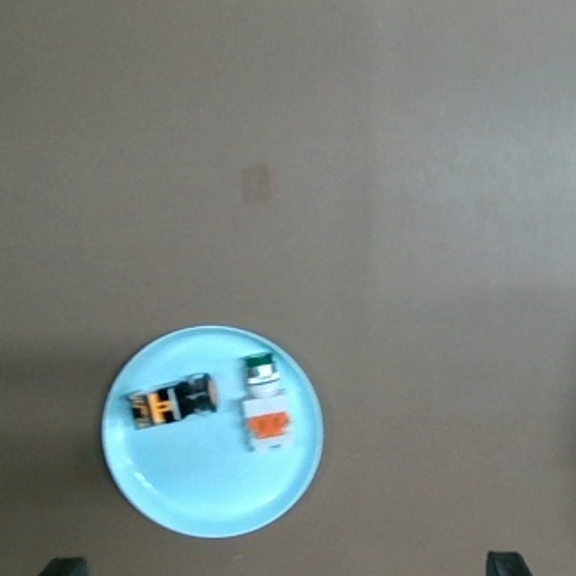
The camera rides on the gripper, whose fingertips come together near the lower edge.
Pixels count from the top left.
- How much do the fingers need to go left or right to get in line with the blue plate at column 191, row 472? In inches, please.
- Left: 4.5 inches.
- In the direction the gripper is pointing, how far off is the blue plate at column 191, row 472? In inches, please.
- Approx. 16.2 inches.
